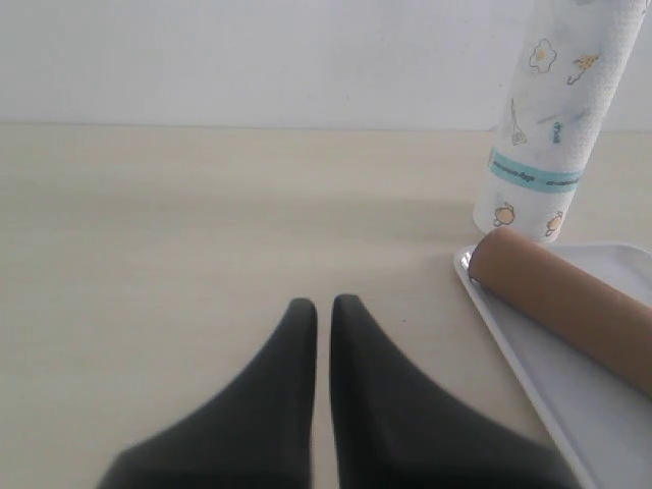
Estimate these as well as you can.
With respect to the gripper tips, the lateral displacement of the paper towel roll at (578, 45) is 189mm right.
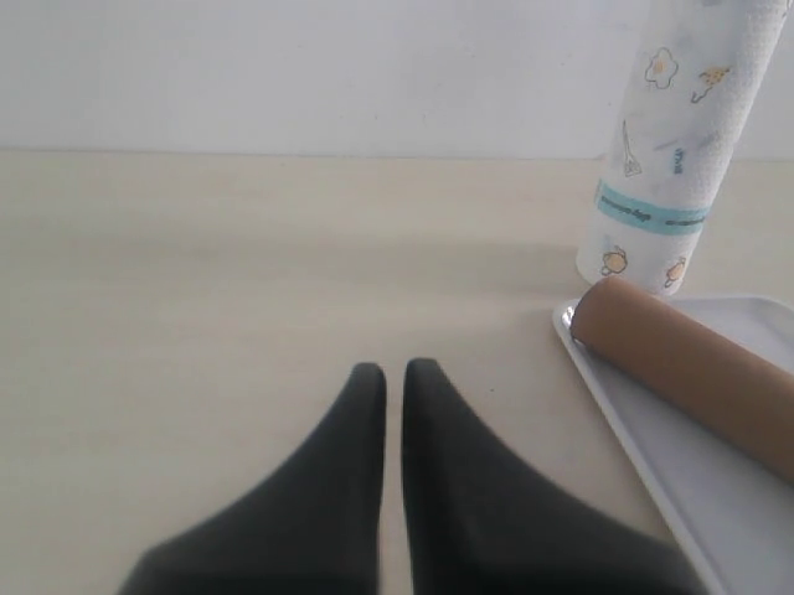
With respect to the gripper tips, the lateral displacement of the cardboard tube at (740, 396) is 182mm right.
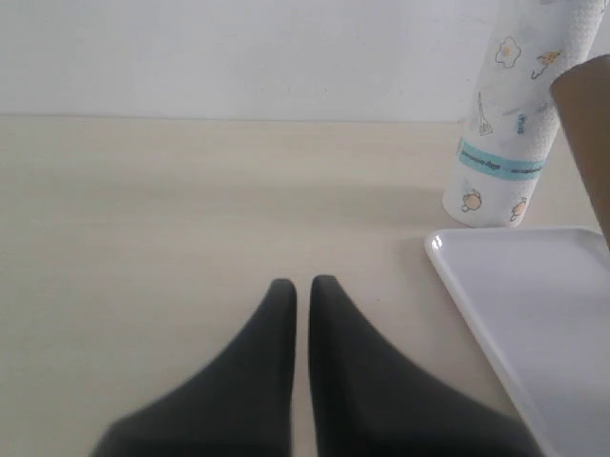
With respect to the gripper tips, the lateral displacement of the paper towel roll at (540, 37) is 188mm right.
